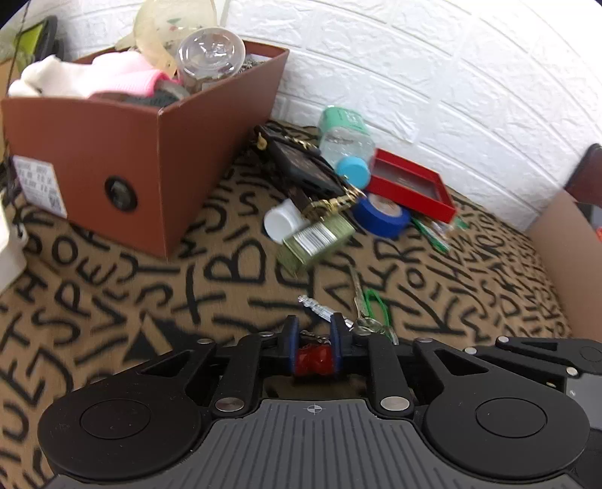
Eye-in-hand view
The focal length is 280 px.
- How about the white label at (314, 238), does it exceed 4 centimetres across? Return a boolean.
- False
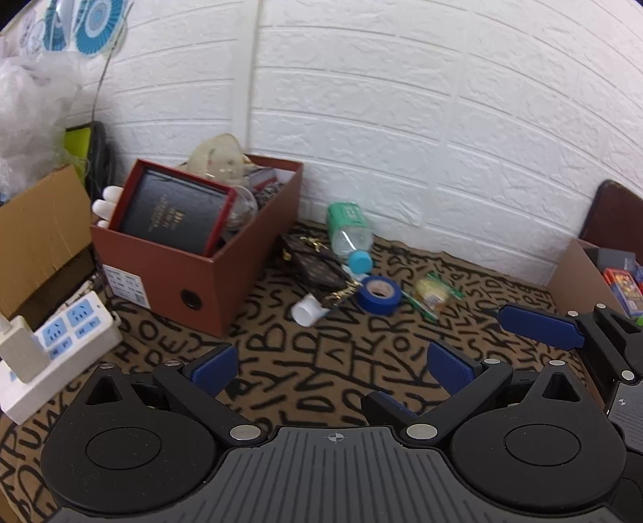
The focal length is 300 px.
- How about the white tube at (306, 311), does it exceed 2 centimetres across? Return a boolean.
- True
